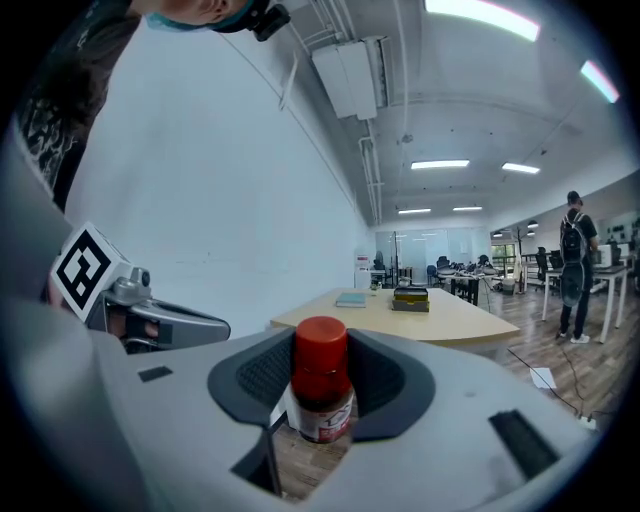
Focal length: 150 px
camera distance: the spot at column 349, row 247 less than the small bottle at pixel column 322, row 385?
no

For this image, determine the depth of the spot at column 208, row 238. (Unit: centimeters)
44.8

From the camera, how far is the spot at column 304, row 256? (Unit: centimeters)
107.5

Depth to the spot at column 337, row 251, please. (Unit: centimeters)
188.1

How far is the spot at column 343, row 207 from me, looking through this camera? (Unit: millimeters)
2339

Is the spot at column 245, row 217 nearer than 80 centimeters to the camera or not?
yes

